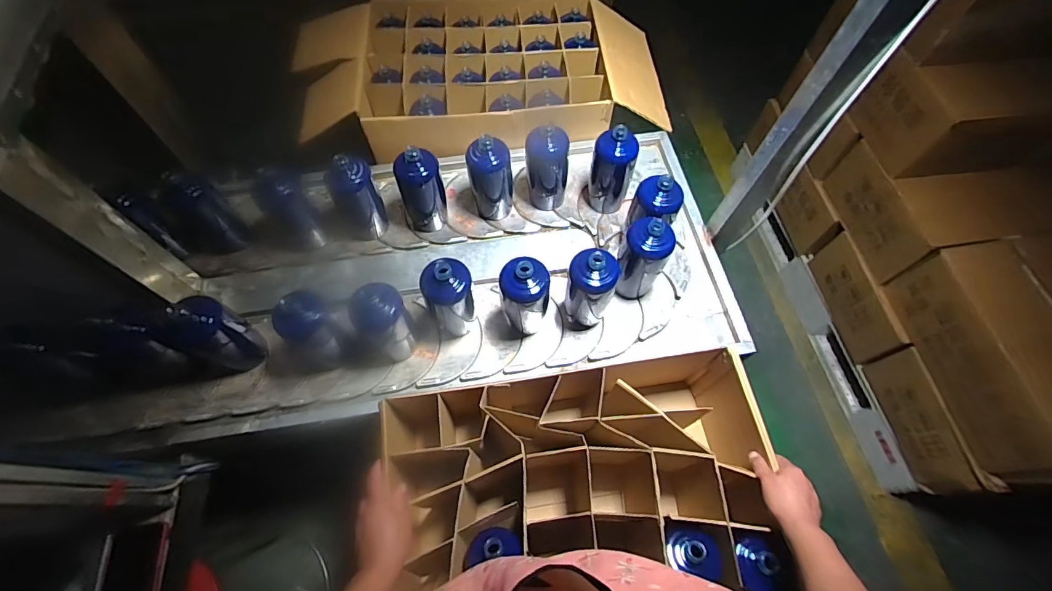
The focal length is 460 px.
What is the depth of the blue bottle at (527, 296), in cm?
78.6
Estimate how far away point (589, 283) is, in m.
0.753
